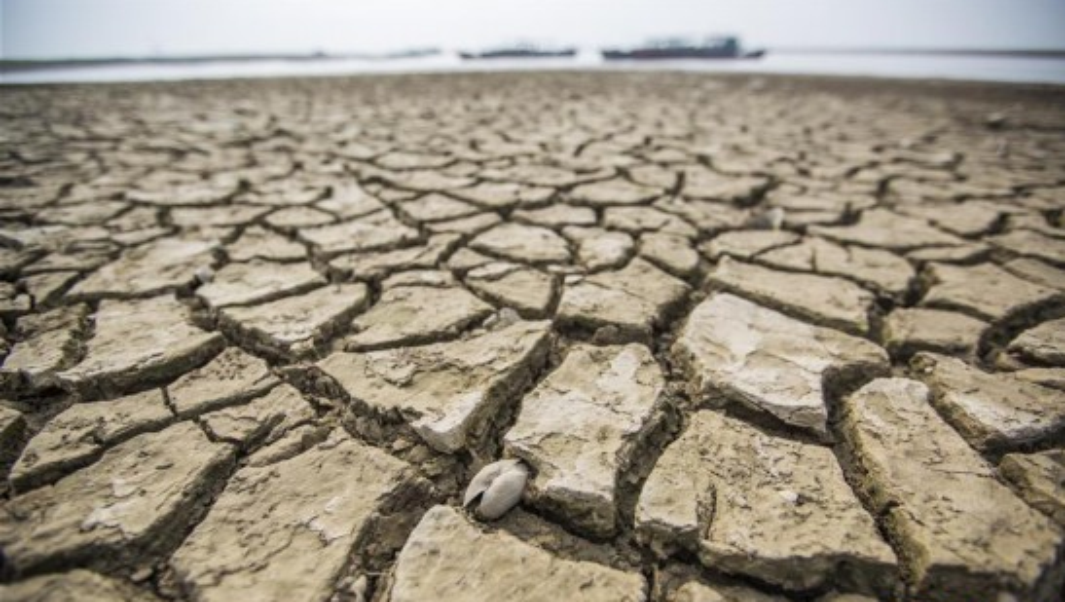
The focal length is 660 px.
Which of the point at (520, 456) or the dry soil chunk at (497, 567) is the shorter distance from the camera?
the dry soil chunk at (497, 567)
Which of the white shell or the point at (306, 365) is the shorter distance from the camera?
the white shell
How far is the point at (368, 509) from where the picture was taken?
23 inches
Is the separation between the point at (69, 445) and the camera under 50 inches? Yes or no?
yes
